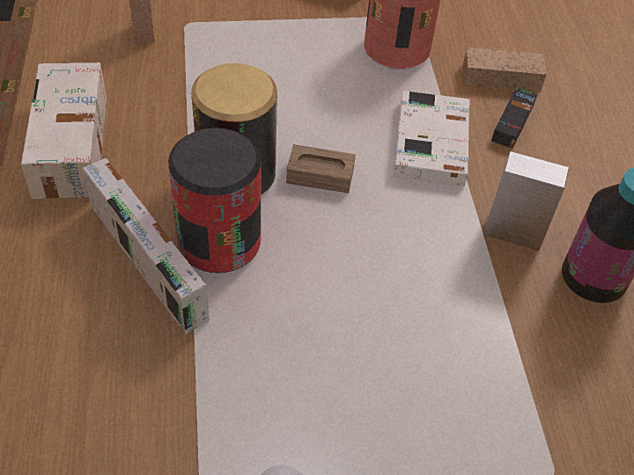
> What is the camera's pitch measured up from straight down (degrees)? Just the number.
39
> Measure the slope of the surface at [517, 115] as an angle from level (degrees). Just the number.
0
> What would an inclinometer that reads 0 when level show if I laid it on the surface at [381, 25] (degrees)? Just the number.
90
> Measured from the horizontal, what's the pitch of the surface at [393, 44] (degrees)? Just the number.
90
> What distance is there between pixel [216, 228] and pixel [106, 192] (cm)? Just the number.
10.7
